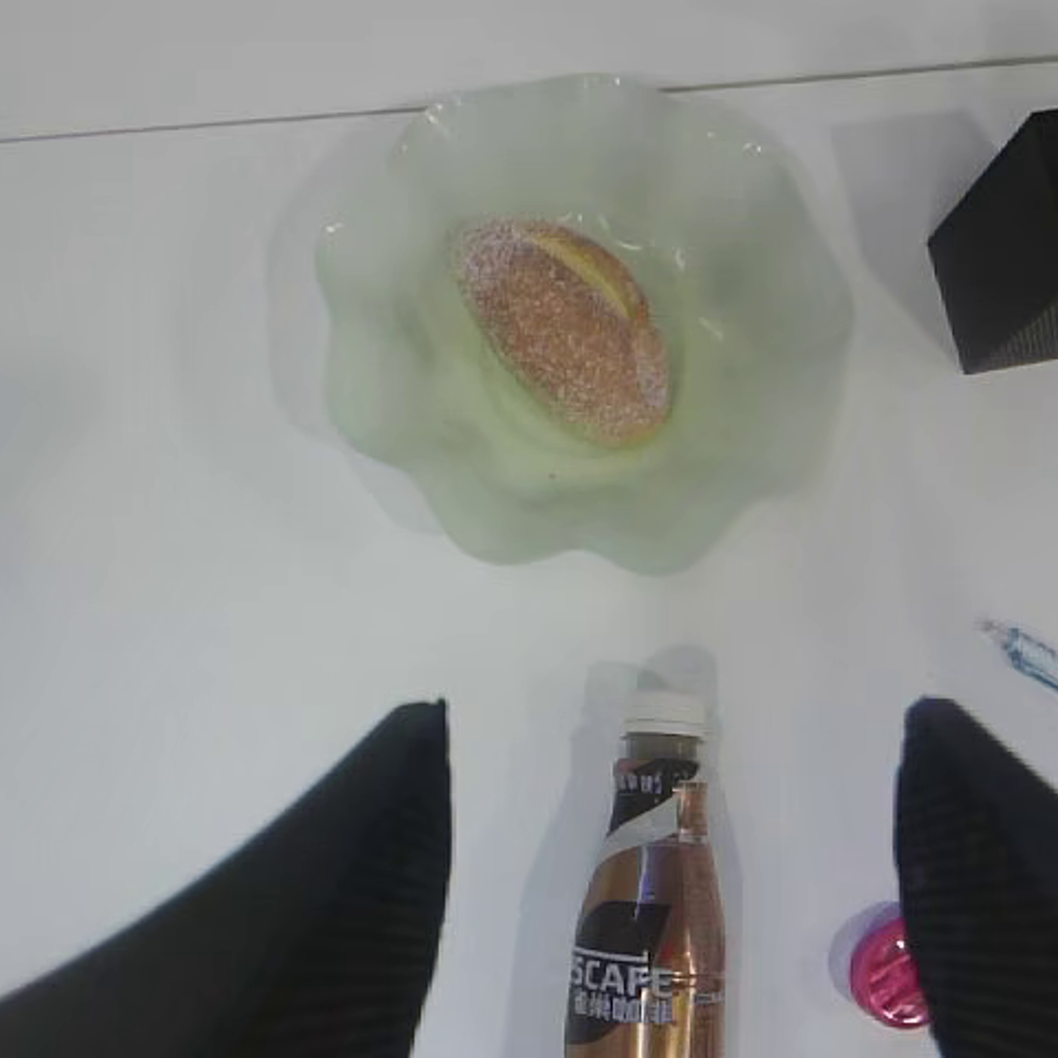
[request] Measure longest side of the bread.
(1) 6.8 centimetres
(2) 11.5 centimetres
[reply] 2
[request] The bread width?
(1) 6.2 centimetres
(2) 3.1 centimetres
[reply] 1
